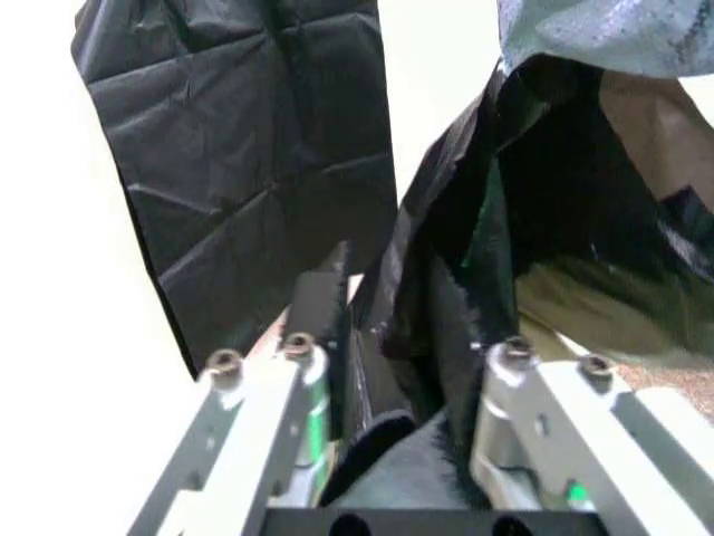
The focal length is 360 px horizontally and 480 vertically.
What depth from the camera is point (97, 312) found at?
1.145ft

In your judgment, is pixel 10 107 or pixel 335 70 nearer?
pixel 10 107

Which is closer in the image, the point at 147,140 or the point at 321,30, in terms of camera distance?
the point at 147,140

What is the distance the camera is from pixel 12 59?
279 mm

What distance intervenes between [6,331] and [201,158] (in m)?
0.202

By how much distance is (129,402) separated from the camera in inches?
15.16

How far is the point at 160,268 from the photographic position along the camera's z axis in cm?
31.5

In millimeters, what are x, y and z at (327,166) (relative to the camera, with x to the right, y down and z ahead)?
(-35, -90, 423)

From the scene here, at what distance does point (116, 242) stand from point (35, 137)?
88 millimetres

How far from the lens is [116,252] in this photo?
13.70 inches

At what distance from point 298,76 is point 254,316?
204mm

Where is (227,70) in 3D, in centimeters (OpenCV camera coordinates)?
(-12.7, -14.5, 34.8)

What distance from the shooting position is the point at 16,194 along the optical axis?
0.296 metres

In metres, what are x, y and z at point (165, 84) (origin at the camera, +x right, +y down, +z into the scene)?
(-0.164, -0.118, 0.304)

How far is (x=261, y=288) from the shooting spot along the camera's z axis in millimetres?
415

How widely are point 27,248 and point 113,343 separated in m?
0.097

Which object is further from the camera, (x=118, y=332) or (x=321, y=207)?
(x=321, y=207)

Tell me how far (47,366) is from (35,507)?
0.113 m

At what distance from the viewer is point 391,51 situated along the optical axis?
1.594 feet

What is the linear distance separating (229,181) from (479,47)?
437 millimetres

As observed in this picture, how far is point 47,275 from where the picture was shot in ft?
1.049
